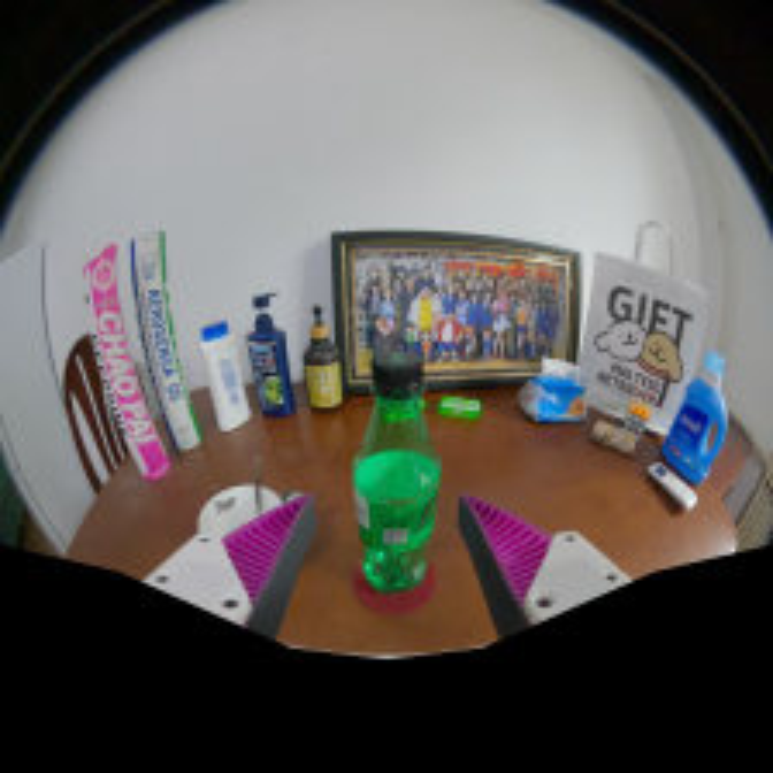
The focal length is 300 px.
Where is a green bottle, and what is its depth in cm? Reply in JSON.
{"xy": [395, 467], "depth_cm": 18.4}
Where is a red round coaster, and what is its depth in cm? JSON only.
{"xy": [402, 602], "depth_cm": 25.2}
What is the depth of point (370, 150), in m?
0.525
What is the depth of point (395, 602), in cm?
25.2
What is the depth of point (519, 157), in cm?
54.1
